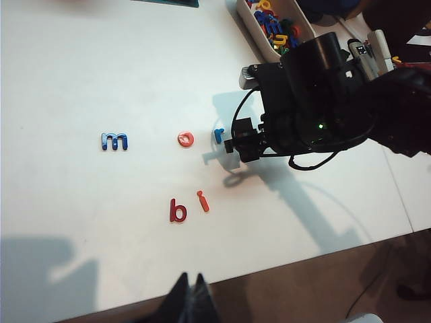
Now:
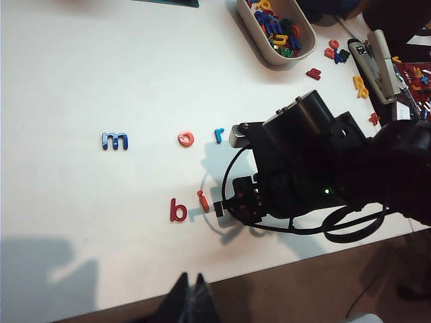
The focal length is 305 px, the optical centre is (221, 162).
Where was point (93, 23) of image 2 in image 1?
[93, 23]
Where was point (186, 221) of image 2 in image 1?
[186, 222]
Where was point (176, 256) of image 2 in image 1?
[175, 256]
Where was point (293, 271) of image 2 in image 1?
[293, 271]
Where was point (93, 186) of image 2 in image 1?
[92, 186]
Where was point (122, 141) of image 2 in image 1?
[121, 141]
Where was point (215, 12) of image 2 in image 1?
[215, 12]
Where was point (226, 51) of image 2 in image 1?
[226, 51]
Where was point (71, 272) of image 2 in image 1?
[71, 272]
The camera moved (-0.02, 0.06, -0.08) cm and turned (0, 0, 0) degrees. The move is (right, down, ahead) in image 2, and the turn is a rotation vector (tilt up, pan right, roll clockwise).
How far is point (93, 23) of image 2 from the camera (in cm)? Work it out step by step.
Same point in image 1: (93, 23)
Lens distortion: small
Corrected for the turn = (93, 23) rotated by (0, 0, 0) degrees = (93, 23)
Parallax in x = 93 − 93 = 0 px, too small to triangulate
Depth ≈ 48.9 cm
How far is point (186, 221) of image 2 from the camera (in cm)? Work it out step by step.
Same point in image 1: (186, 222)
Lens distortion: small
Corrected for the turn = (186, 222) rotated by (0, 0, 0) degrees = (186, 222)
Parallax in y = 222 − 221 = 1 px, too small to triangulate
Depth ≈ 43.5 cm
